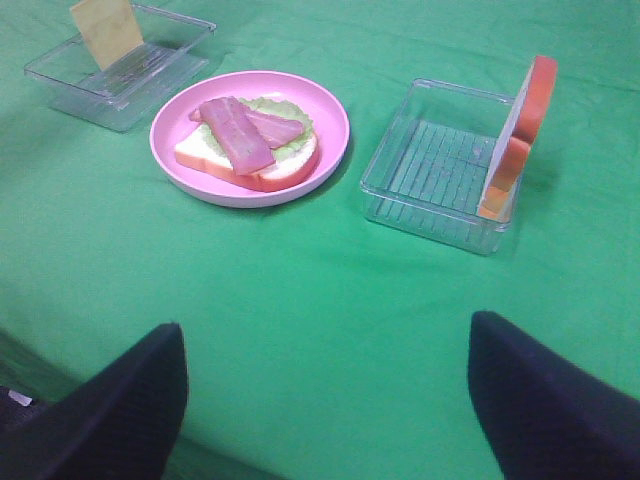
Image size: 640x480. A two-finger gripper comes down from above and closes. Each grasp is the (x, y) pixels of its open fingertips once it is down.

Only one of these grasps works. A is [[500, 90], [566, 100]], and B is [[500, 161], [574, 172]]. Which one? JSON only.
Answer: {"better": "A", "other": "misses"}

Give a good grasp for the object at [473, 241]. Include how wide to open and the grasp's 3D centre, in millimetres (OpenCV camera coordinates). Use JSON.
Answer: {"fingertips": [[506, 92], [559, 101]], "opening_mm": 44, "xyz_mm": [188, -110, 445]}

